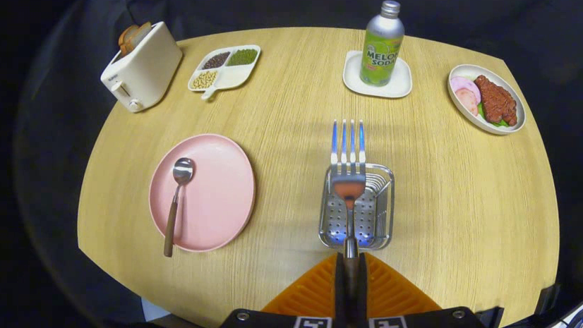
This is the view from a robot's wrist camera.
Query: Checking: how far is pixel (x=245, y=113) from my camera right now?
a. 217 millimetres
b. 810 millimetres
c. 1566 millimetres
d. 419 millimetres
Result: d.
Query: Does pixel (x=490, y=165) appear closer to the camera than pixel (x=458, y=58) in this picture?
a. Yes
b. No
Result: a.
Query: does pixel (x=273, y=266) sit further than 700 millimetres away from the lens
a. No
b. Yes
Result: a.
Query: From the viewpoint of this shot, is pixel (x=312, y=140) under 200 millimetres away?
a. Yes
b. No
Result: b.
